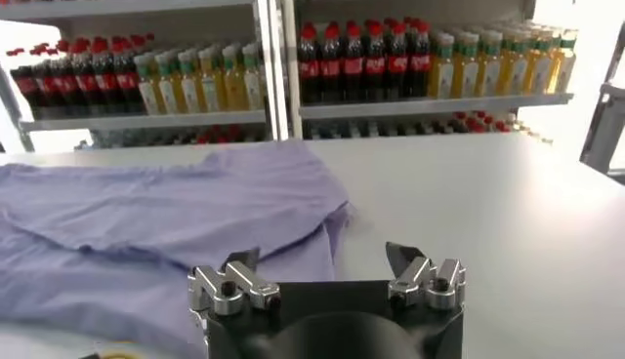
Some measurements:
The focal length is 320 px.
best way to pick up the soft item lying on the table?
Pinch an edge or fold, then lift slowly.

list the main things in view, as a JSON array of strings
["purple cloth", "white table", "shelves", "dark bottles with red caps", "yellow bottles", "black gripper"]

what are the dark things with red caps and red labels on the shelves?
They are bottles of a dark drink that looks like cola.

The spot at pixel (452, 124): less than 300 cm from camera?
yes

